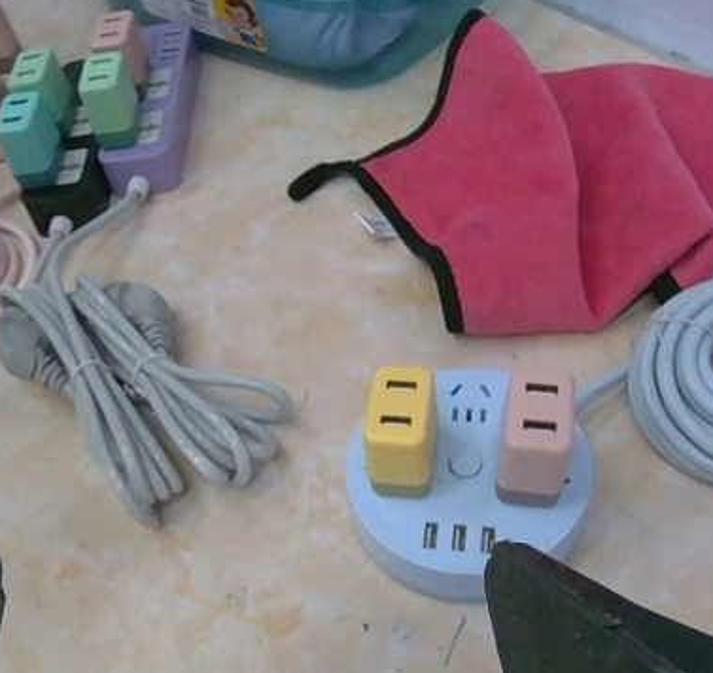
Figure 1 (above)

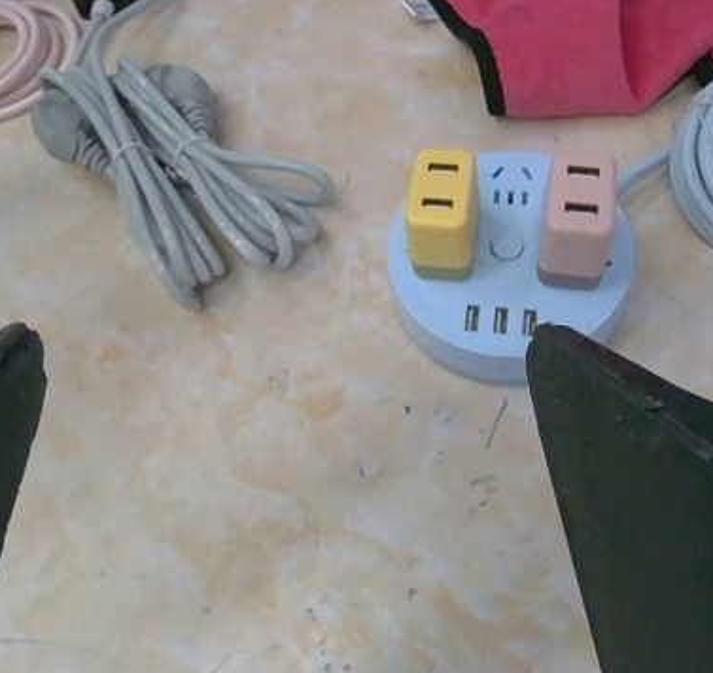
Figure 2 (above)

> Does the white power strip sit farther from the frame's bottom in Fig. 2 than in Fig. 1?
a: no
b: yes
b: yes
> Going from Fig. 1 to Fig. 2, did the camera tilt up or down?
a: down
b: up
a: down
